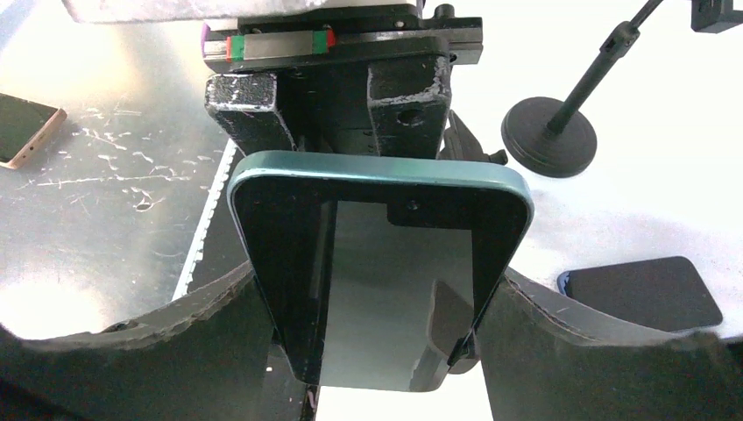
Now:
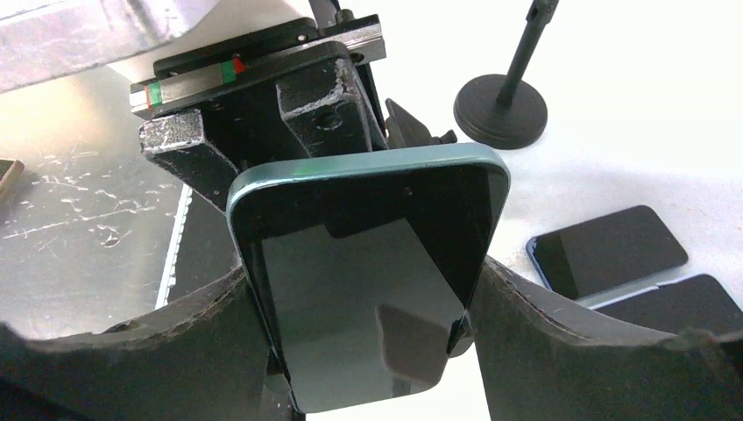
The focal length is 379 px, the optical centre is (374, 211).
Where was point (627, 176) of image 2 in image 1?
[669, 224]
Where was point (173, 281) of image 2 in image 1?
[200, 257]
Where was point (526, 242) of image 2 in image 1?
[558, 275]
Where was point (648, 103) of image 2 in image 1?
[699, 153]
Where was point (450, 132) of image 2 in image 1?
[501, 152]
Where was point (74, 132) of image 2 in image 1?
[119, 88]
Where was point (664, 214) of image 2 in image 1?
[702, 269]
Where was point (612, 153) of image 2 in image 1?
[656, 197]
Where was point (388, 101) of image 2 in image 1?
[451, 112]
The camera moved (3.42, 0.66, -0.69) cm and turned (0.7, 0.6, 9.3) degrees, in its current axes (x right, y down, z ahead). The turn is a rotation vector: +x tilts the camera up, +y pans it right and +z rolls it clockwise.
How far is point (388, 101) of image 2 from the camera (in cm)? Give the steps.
Match in image 1: (451, 112)
Lens distortion: small
With the camera's turn undone = (451, 112) rotated by (-0.7, -0.6, -9.3) degrees = (430, 106)
Disparity in x = 430 − 388 = 42 px
Pixels from centre = 430 − 374 = 56 px
Depth = (focal length × move right − pixels from centre × move ahead) / disparity = (379 × 3.42 − 56 × (-0.69)) / 42 = (1296.18 − (-38.64)) / 42 = 1334.82 / 42 = 31.8 cm
